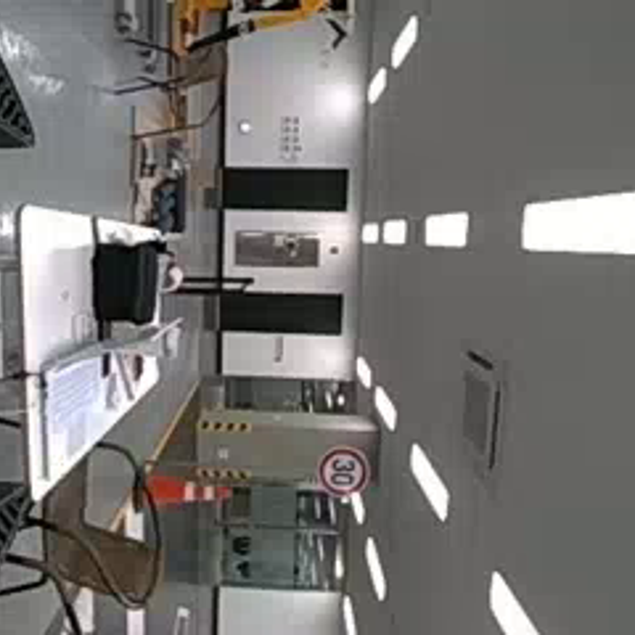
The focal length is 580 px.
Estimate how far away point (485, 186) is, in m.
4.211
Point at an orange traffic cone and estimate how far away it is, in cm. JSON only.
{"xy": [175, 490], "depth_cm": 490.2}
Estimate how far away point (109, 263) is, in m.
1.481
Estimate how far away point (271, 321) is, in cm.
915.5
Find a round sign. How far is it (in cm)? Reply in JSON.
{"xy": [342, 469], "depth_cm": 522.9}
